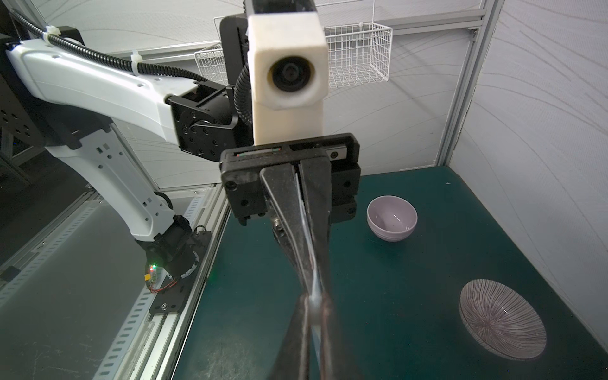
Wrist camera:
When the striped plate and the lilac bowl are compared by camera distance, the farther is the lilac bowl.
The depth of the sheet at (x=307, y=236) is 10.9 centimetres.
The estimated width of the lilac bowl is 12.2 centimetres.
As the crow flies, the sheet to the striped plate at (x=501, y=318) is 47.6 centimetres.
